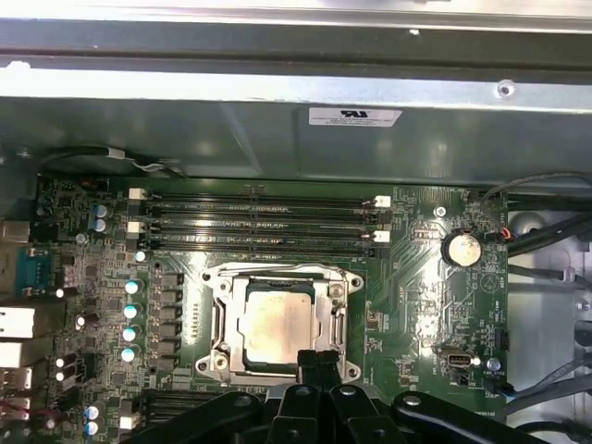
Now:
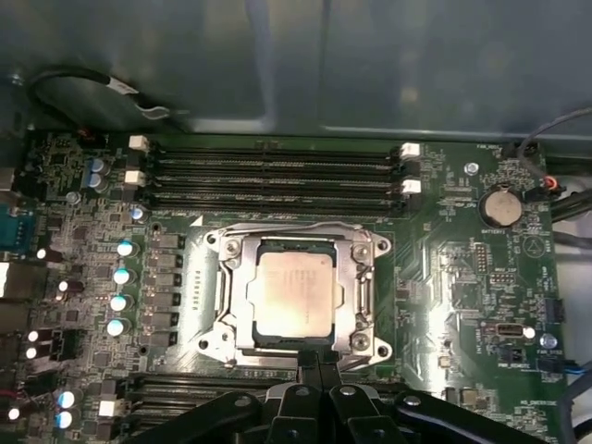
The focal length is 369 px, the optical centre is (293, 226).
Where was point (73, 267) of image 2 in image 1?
[87, 300]
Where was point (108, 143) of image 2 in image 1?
[109, 187]
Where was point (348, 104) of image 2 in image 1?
[325, 165]
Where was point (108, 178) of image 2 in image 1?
[112, 220]
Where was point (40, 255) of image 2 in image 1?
[59, 294]
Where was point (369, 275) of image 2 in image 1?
[343, 310]
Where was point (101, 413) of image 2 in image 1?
[121, 426]
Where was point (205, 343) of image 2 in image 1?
[204, 365]
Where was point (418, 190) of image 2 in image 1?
[387, 239]
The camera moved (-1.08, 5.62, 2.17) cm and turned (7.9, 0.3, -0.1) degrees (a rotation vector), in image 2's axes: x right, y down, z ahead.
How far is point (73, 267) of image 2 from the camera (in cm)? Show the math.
In image 1: (87, 300)
Lens distortion: small
With the camera's turn undone = (87, 300) rotated by (-7.9, -0.3, 0.1) degrees = (76, 355)
Shift in y = 355 − 267 = 88 px
Pixels from centre = 355 − 226 = 129 px
Depth = (focal length × move down − pixels from centre × move ahead) ÷ shift = (369 × 5.62 − 129 × 2.17) ÷ 88 = (2073.78 − 279.93) ÷ 88 = 1793.85 ÷ 88 = 20.4 cm
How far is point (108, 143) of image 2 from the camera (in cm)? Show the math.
In image 1: (109, 187)
Lens distortion: small
With the camera's turn undone = (109, 187) rotated by (-7.9, -0.3, 0.1) degrees = (108, 238)
Shift in y = 238 − 143 = 95 px
Pixels from centre = 238 − 226 = 12 px
Depth = (focal length × move down − pixels from centre × move ahead) ÷ shift = (369 × 5.62 − 12 × 2.17) ÷ 95 = (2073.78 − 26.04) ÷ 95 = 2047.74 ÷ 95 = 21.6 cm
